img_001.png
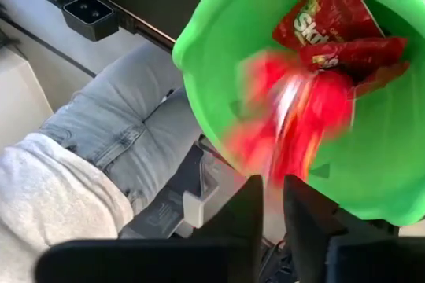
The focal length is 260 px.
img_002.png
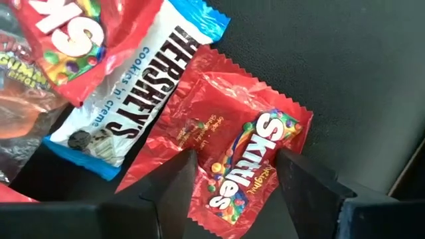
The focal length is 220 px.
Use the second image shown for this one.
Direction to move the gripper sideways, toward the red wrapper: left.
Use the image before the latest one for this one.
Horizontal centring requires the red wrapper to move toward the left.
